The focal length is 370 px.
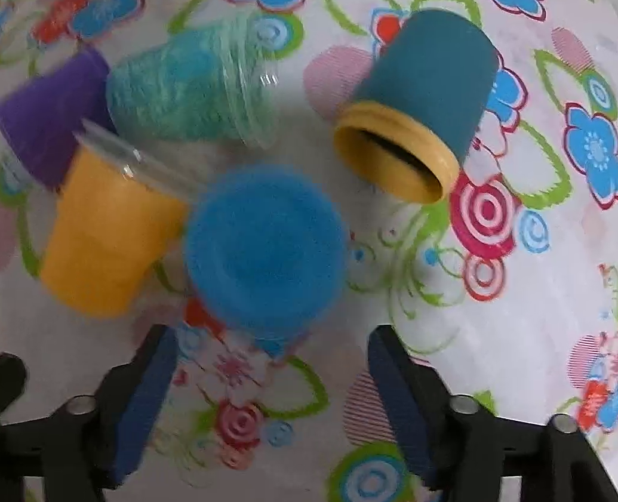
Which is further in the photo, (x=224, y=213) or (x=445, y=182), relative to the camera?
(x=445, y=182)

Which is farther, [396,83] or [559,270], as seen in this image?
[559,270]

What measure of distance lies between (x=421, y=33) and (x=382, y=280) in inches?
5.42

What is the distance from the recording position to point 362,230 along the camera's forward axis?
201 mm

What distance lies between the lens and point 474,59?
0.165 meters

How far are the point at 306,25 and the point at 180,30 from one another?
91 mm

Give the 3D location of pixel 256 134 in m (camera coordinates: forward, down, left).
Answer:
(0.173, -0.057, 0.025)

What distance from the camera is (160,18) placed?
0.723 feet

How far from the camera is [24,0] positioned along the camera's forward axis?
0.226 meters

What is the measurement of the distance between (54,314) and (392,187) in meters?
0.221

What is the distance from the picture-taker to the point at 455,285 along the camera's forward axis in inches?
7.79

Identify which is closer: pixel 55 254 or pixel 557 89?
pixel 55 254

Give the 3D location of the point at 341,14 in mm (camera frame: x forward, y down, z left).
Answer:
(222, -167, -27)

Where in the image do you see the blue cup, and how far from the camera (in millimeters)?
(266, 257), 120 millimeters

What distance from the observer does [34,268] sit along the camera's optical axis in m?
0.192

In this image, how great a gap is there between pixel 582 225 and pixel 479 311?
0.107 meters

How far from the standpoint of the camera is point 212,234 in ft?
0.388

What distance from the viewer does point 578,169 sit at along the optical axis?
0.211m
